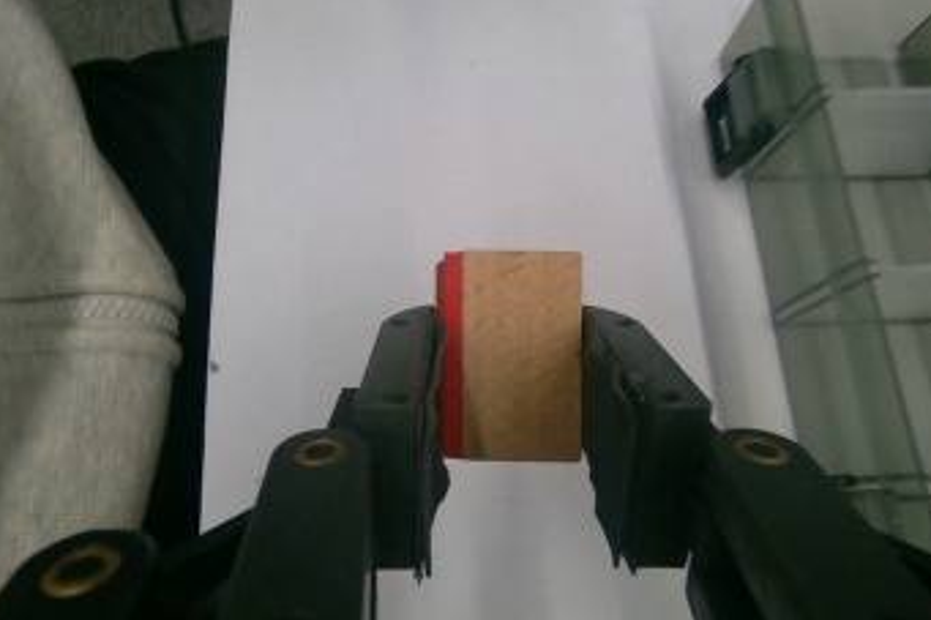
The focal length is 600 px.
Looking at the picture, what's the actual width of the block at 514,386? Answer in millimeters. 20 mm.
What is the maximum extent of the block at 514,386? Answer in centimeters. 3.1 cm.
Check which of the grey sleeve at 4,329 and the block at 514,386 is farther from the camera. The grey sleeve.
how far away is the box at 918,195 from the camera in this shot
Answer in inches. 7.5 in.
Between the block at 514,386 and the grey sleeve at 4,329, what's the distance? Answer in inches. 6.7 in.
